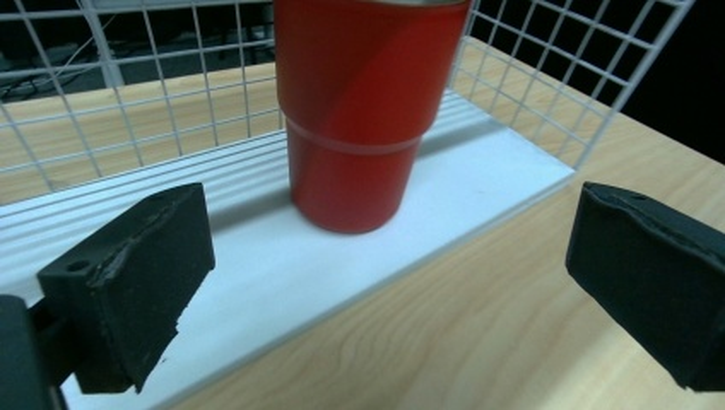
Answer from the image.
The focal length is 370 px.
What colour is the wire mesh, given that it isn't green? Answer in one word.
White
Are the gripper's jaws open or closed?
open
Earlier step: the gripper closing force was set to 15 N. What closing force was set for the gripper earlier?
15 N
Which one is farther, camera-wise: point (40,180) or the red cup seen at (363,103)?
point (40,180)
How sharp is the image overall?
The image is slightly soft and blurry.
